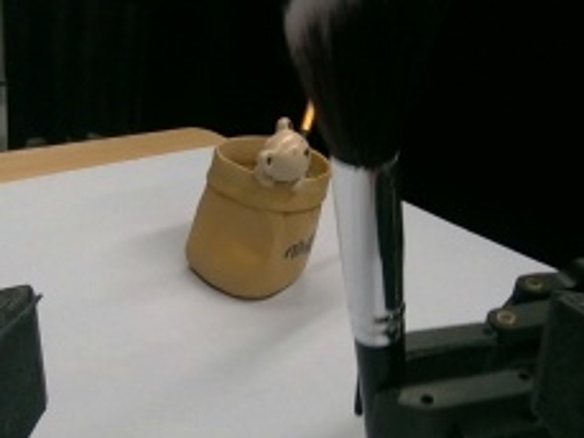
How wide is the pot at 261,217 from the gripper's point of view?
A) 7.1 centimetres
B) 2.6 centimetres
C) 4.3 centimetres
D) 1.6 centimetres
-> A
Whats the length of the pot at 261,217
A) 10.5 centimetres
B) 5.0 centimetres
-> A
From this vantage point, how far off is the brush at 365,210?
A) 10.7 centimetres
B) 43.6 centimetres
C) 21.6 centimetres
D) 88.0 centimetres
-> A
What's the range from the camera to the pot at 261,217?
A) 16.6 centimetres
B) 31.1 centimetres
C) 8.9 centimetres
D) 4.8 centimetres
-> B
